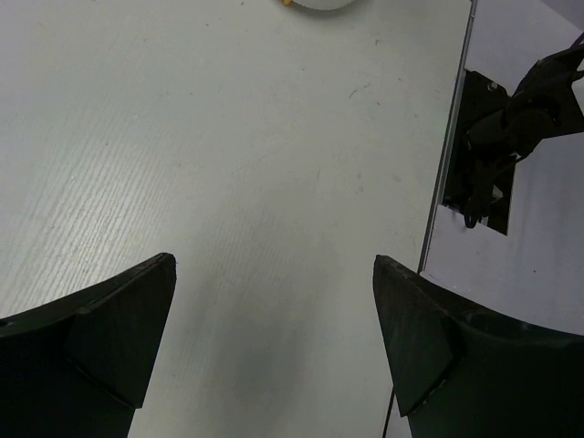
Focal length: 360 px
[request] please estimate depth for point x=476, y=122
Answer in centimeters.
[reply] I'd estimate 45.8 centimetres.
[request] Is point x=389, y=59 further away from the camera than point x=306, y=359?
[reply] Yes.
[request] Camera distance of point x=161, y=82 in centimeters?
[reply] Its depth is about 35.7 centimetres.
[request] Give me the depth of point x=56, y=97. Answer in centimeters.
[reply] Depth: 32.4 centimetres.
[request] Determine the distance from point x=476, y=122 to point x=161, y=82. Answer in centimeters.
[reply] Best guess: 38.5 centimetres.
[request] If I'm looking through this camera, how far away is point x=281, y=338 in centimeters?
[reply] 36.5 centimetres.
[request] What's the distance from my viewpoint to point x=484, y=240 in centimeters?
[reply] Around 47.3 centimetres.
